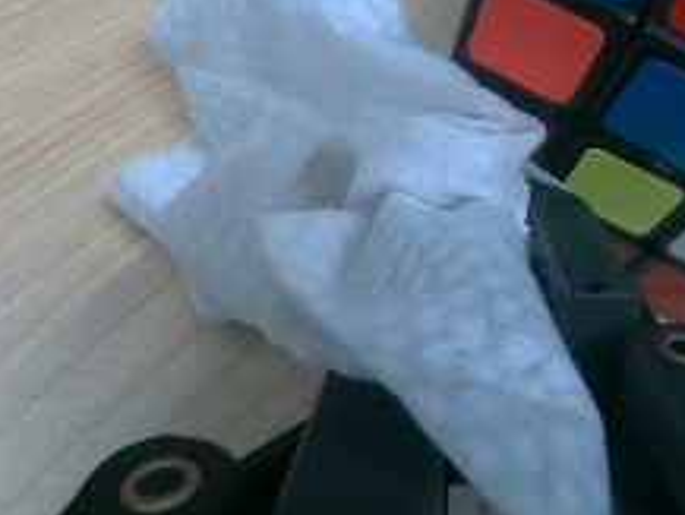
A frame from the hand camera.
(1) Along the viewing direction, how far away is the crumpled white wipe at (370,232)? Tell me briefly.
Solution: 7.5cm or so.
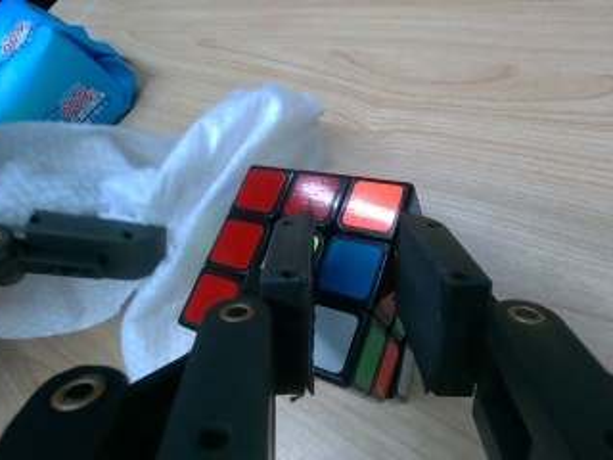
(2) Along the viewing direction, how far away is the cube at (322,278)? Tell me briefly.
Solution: 9.6cm or so.
